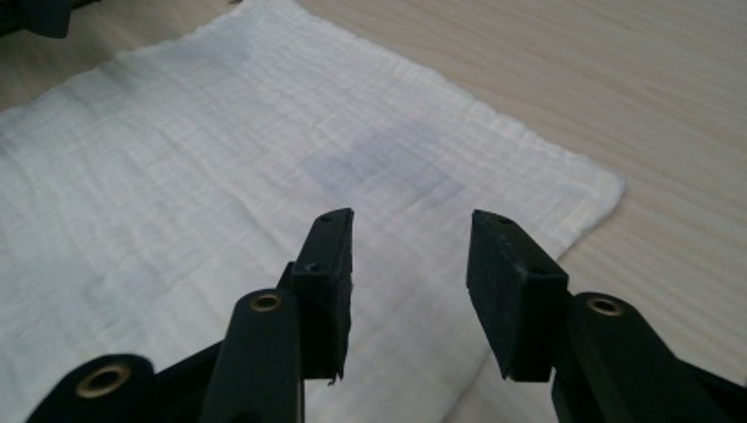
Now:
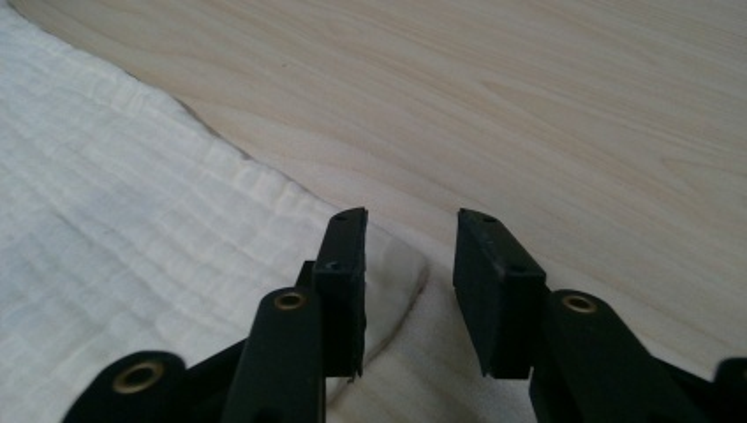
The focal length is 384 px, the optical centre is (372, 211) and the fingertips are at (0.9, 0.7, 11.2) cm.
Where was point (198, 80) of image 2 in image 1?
[444, 64]
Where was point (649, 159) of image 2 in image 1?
out of view
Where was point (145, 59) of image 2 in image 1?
[405, 48]
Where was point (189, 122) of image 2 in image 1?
[453, 88]
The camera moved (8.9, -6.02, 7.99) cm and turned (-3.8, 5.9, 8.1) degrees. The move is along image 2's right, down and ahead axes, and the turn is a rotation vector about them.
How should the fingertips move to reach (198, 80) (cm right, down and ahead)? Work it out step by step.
Match in image 1: (444, 64)
Lens distortion: small
Corrected for the turn = (444, 64) rotated by (3.8, -5.9, -8.1) degrees = (382, 30)
Shift in x = 382 - 198 = 184 px
Pixels from centre = 382 - 372 = 10 px
Depth = (focal length × move right - pixels from centre × move ahead) / shift = (384 × 8.9 - 10 × 7.99) / 184 = (3417.6 - 79.9) / 184 = 3337.7 / 184 = 18.1 cm
Right of the camera = (x - centre x) × depth / focal length = (198 - 372) × 18.1 / 384 = -8.2 cm
Down from the camera = (y - centre y) × depth / focal length = (80 - 211) × 18.1 / 384 = -6.2 cm
Offset = (right, down, depth) - fingertips = (-8.2, -6.2, 18.1) - (0.9, 0.7, 11.2) = (-9.1, -6.9, 6.9) cm
Between the fingers? no
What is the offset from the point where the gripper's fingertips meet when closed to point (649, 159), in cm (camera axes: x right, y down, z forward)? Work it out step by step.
Match in image 1: out of view, so can't triangulate
Depth ≈ 14.1 cm
Right of the camera = (x - centre x) × depth / focal length = (649 - 372) × 14.1 / 384 = 10.2 cm
Down from the camera = (y - centre y) × depth / focal length = (159 - 211) × 14.1 / 384 = -1.9 cm
Offset = (right, down, depth) - fingertips = (10.2, -1.9, 14.1) - (0.9, 0.7, 11.2) = (9.3, -2.6, 2.9) cm
Between the fingers? no
